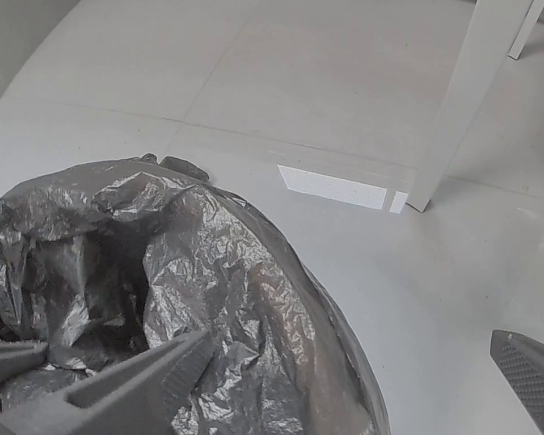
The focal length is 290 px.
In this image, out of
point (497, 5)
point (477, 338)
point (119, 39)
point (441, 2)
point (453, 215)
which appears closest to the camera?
point (497, 5)

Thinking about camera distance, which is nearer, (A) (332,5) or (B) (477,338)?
(B) (477,338)

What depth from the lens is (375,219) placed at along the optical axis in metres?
0.345

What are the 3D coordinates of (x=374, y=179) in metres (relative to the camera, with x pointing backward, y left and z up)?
(-0.362, -0.131, 0.049)

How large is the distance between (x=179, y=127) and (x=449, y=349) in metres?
0.496

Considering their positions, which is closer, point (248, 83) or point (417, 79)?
point (417, 79)

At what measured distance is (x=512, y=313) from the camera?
0.263 meters

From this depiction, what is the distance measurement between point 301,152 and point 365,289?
201 mm

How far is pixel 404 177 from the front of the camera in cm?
35.2

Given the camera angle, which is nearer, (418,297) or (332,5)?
(418,297)

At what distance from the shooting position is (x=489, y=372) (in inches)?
9.94

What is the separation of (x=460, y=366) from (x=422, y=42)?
0.511 m

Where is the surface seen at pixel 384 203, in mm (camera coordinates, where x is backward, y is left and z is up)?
(-349, -140, 17)

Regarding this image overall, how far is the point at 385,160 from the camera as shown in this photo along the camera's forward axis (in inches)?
14.42

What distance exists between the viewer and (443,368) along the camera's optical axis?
0.888 feet

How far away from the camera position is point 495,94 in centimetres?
35.5

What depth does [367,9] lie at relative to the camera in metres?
0.476

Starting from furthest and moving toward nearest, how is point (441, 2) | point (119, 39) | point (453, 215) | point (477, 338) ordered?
point (119, 39), point (441, 2), point (453, 215), point (477, 338)

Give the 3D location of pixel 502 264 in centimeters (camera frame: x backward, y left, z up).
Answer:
(-28.4, -27.4, -6.4)

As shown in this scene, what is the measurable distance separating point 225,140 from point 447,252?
34.6cm

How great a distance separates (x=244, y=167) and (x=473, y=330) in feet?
1.189

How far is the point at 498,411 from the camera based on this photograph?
23.5 centimetres

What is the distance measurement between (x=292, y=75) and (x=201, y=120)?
165 millimetres
